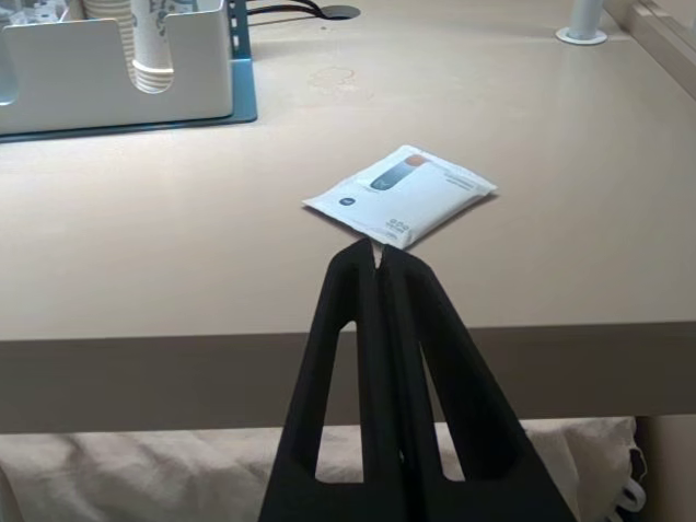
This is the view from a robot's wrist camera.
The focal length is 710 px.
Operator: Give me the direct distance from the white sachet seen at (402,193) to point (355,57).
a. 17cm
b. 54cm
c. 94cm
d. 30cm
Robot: d
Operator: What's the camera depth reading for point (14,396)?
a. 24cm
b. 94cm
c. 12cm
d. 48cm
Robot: d
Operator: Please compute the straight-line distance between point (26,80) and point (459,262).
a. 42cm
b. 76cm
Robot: a
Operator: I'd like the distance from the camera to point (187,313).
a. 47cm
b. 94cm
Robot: a
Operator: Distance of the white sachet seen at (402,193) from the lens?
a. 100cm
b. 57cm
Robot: b
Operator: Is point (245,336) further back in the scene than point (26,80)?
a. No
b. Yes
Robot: a
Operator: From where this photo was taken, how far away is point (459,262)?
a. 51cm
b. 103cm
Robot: a
